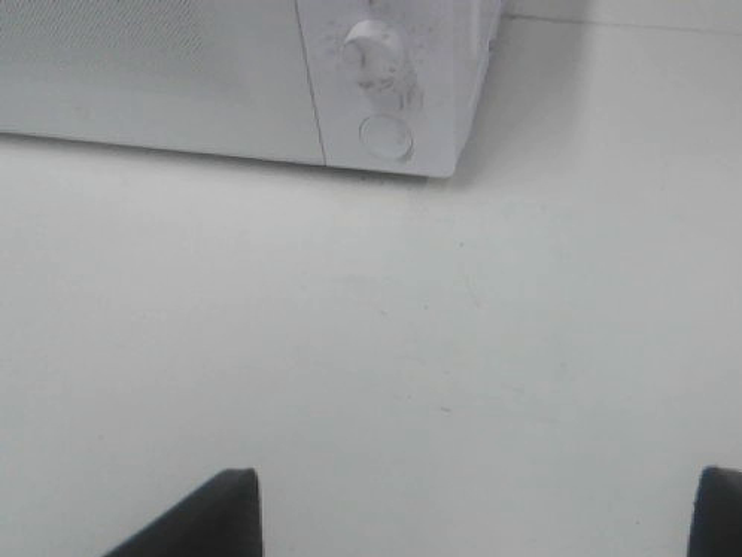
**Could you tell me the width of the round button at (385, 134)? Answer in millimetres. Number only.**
35

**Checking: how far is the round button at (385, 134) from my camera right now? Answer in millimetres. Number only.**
498

